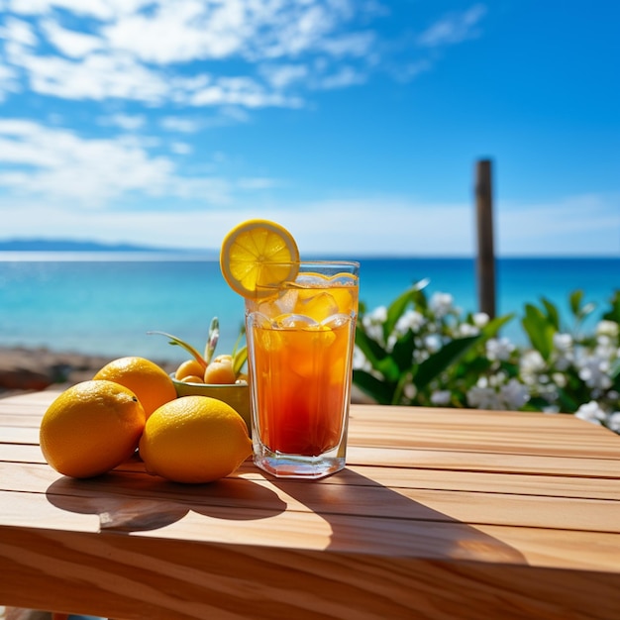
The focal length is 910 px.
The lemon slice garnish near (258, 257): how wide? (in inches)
2.2 in
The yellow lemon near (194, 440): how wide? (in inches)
2.2 in
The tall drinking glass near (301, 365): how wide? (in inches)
2.8 in
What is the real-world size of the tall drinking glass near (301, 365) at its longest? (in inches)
5.8 in
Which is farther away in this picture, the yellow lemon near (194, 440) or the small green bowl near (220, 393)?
the small green bowl
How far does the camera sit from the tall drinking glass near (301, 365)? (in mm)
627 mm
